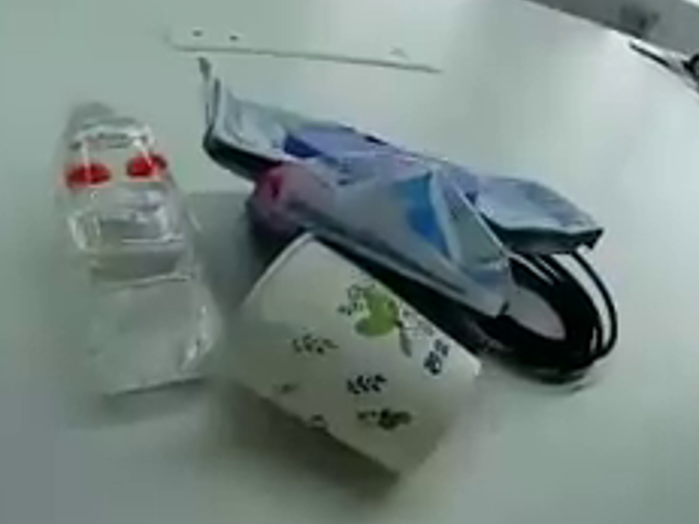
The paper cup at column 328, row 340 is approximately 5.2 centimeters in width.
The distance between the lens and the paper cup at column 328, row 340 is 21.0 centimeters.
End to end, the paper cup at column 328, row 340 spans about 8.0 centimeters.
